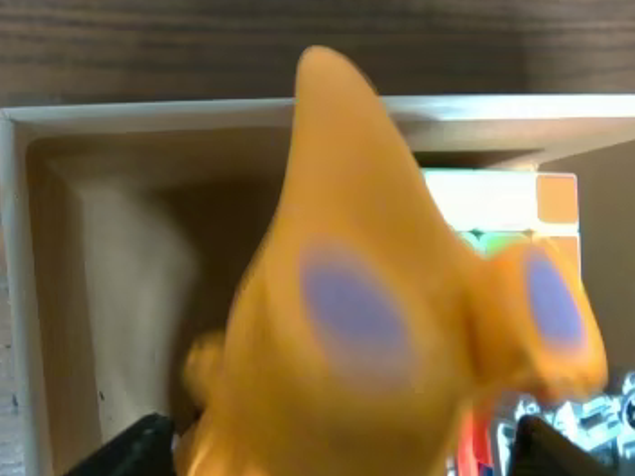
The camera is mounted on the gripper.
**Question:** Looking at this photo, is point (35, 251) or point (202, 71) farther from where the picture was taken?
**Answer:** point (202, 71)

